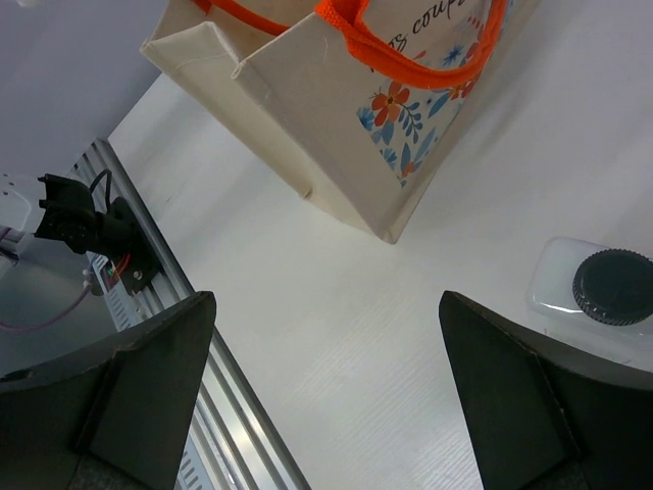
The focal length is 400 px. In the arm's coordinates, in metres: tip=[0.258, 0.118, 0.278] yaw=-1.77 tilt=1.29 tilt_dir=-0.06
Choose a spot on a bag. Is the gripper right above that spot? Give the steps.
Bag: pixel (348, 111)
Where the gripper would land: (453, 367)
Offset right in the image: about -0.029 m
Offset up in the image: about 0.178 m
Image right, in the arm's axes = (cos(yaw), sin(yaw)) = (cos(-1.77), sin(-1.77)) = (-0.198, -0.980)
Image up, in the arm's axes = (-sin(yaw), cos(yaw)) = (0.980, -0.198)
Move = offset right * image right + offset up * image up = -0.029 * (-0.198, -0.980) + 0.178 * (0.980, -0.198) = (0.180, -0.007) m
Target = tip + move = (0.258, 0.118) + (0.180, -0.007) = (0.438, 0.111) m
Length of the move = sqrt(0.180^2 + (-0.007)^2) = 0.180 m
Lined up (within 0.02 m)? 0.180 >= 0.02, so no
